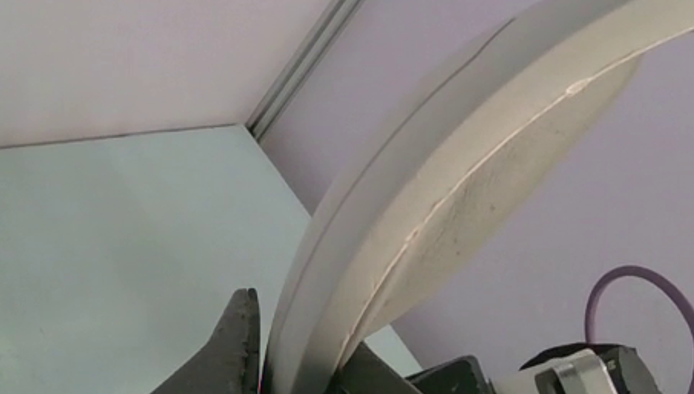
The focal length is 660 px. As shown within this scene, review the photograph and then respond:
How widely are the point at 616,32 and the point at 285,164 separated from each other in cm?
102.8

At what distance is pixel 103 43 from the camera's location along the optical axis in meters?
0.740

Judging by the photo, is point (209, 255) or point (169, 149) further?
point (169, 149)

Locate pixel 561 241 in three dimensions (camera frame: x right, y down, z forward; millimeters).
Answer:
(273, 58, 862)

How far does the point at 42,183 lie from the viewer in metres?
0.759

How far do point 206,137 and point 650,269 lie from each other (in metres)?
0.639

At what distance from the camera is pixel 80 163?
0.817 meters

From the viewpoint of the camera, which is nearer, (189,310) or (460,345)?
(189,310)

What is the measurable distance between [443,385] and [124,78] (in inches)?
24.07

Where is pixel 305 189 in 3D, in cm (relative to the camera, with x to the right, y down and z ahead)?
(-7.0, -1.2, 108.8)

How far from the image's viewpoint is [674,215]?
2.572 ft

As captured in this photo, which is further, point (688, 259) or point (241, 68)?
point (241, 68)

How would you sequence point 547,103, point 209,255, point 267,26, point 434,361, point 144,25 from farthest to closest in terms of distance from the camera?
point 434,361, point 267,26, point 209,255, point 144,25, point 547,103

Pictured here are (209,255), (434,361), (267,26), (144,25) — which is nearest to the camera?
(144,25)

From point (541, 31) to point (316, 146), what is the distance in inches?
38.47

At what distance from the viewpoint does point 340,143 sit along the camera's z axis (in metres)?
1.037

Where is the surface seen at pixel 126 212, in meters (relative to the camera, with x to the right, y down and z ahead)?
(-0.278, 0.019, 0.810)

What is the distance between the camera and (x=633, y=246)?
0.814m

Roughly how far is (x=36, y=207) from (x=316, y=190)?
46.0 centimetres

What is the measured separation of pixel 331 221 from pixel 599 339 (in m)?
0.839

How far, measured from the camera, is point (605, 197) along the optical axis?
82.5 centimetres

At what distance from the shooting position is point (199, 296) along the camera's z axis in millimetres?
792

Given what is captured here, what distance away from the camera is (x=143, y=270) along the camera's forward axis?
0.766 m
